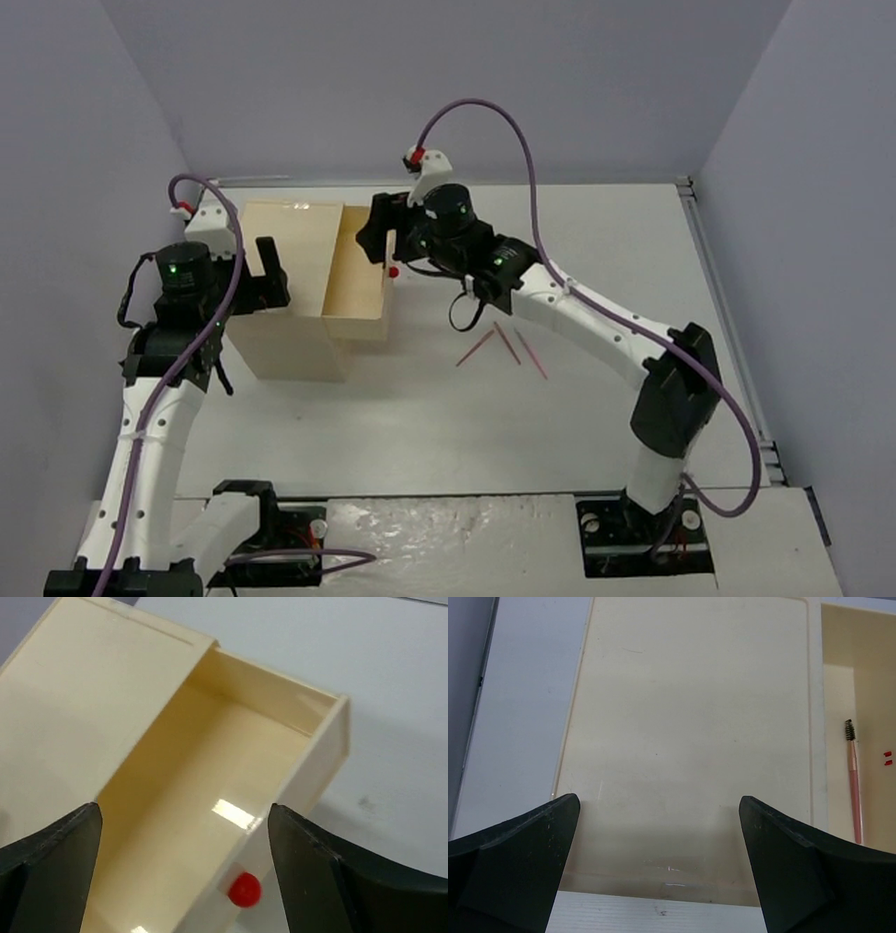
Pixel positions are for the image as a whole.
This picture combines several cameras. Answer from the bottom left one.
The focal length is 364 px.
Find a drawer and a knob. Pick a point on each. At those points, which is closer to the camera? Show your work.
Drawer: at (195, 782), depth ~ 27.6 cm
Knob: at (245, 889), depth ~ 20.1 cm
Depths: 20.1 < 27.6
Closer: knob
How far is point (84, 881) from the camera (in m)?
0.128
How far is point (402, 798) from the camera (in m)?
0.362
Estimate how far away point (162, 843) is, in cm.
26.8
